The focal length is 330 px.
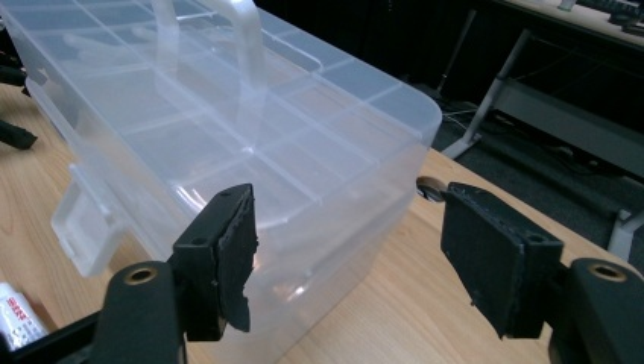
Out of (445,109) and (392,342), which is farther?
(445,109)

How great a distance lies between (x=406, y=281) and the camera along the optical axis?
328 mm

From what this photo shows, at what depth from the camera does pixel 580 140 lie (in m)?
1.401

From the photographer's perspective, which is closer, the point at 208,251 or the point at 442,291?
the point at 208,251

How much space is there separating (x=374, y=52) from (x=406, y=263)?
155.8 centimetres

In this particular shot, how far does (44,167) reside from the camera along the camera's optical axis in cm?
35.5

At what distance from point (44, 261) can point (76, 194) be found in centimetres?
8.3

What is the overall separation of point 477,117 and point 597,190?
2.288 ft

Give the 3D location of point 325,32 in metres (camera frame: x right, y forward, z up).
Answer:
(0.022, 1.606, 0.730)

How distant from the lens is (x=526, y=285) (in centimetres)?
6.8

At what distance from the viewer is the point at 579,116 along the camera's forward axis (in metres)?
1.363

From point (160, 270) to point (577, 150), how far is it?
222.1 centimetres

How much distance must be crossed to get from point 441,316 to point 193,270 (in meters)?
0.294

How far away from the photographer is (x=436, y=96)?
209.8 centimetres

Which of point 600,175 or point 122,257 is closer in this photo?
point 122,257

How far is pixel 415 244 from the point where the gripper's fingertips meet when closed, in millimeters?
276

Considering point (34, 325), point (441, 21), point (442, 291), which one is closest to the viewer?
point (34, 325)

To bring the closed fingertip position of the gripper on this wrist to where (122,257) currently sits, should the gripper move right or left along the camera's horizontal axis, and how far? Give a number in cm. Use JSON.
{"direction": "left", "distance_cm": 18.9}

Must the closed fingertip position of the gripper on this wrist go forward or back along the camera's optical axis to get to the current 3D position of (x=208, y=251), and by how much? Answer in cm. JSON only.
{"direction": "back", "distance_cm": 4.4}

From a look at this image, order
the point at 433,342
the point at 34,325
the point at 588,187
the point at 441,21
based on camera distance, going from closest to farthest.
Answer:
the point at 34,325 < the point at 433,342 < the point at 588,187 < the point at 441,21

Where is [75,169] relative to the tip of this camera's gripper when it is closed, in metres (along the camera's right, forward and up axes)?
(-0.188, 0.127, 0.016)

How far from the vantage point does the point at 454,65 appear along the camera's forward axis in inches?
78.07

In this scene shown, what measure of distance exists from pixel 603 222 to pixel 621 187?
14.82 inches

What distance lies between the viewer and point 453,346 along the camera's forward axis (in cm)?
28.7

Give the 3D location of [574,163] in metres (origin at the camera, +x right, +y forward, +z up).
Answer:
(1.363, 1.761, 0.103)

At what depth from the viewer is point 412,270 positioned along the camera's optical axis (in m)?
0.339

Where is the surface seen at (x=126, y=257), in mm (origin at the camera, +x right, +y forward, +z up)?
(-177, 298, -68)
